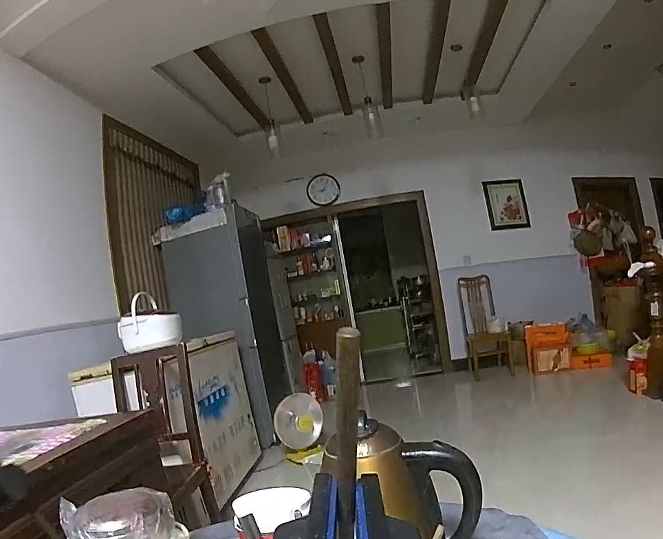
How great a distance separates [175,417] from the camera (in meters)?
1.60

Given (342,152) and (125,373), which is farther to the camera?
(342,152)

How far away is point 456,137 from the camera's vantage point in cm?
461.9

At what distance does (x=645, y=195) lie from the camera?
4258 millimetres

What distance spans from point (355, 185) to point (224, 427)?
3292mm

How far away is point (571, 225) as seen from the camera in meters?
4.42

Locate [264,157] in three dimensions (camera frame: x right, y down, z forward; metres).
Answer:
(-0.746, -1.296, 4.667)

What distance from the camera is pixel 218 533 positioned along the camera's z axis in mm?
629

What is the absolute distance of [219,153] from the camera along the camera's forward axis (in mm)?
4263

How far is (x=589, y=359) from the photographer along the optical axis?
3.60 metres

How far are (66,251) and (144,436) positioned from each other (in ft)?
5.42

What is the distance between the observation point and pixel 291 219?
16.046ft

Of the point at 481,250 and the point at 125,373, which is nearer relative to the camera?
the point at 125,373

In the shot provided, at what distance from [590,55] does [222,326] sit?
162.00 inches

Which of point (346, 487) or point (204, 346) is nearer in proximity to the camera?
point (346, 487)

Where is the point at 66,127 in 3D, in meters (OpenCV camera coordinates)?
(-1.608, -0.991, 2.166)

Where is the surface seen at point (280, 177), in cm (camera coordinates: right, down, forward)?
(-58.3, -108.9, 488.2)

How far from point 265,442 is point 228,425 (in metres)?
0.64

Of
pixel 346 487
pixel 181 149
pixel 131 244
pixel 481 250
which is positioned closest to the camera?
pixel 346 487

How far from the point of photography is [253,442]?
8.450 feet

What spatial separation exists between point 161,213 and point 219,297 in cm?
97.5

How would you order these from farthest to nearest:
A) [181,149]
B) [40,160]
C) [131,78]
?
[181,149]
[131,78]
[40,160]

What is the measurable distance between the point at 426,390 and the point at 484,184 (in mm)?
2432
